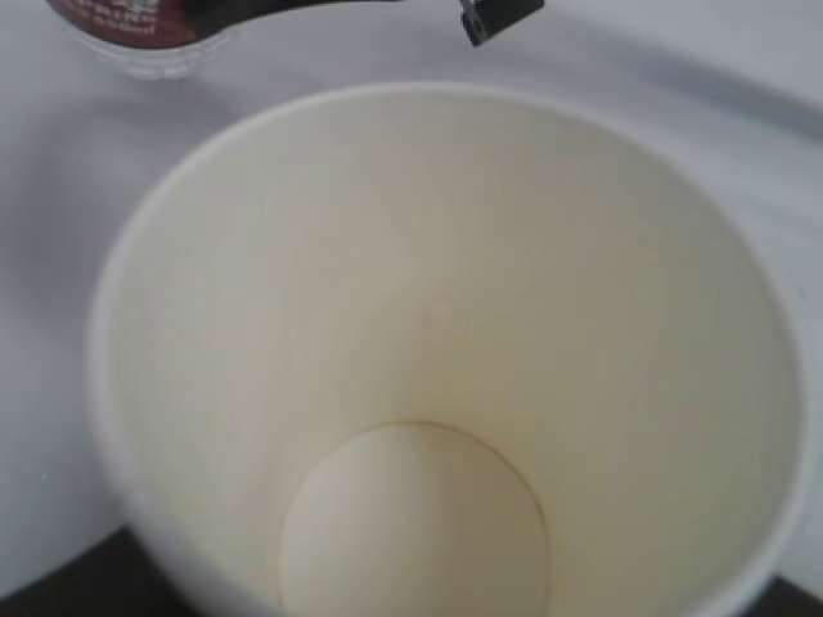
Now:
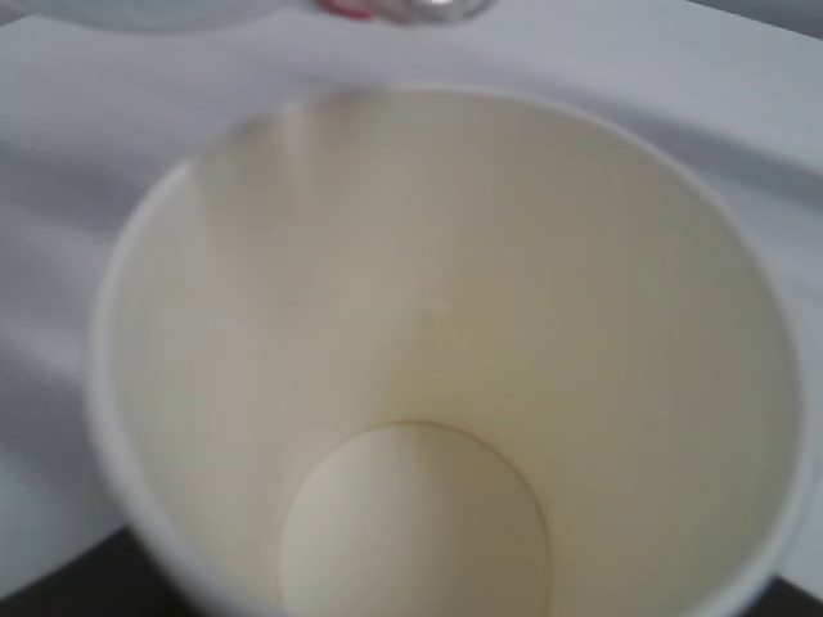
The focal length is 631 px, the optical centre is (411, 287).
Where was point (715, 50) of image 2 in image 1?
out of view
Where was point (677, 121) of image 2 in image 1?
[705, 63]
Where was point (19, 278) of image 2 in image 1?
[52, 178]
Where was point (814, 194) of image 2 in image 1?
out of view
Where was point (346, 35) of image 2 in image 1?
out of view
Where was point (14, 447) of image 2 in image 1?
[49, 328]
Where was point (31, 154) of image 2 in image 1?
[62, 66]
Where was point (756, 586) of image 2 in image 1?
on the gripper
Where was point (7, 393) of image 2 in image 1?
[41, 280]
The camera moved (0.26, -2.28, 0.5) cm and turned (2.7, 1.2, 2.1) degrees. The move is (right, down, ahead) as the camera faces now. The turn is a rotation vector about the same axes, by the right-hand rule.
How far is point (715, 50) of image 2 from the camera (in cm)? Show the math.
Match in image 1: out of view, so can't triangulate
Estimated depth ~ 51.6 cm
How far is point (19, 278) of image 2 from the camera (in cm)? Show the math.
Match in image 1: (52, 178)
Lens distortion: small
Without the rotation = (52, 178) rotated by (-2.7, -1.2, -2.1) degrees = (33, 221)
Shift in y = 221 - 278 = -57 px
Pixels from centre = 221 - 287 = -66 px
Depth = (focal length * move down - pixels from centre * move ahead) / shift = (631 * (-2.28) - (-66) * 0.5) / (-57) = (-1438.68 - (-33)) / (-57) = -1405.68 / (-57) = 24.7 cm
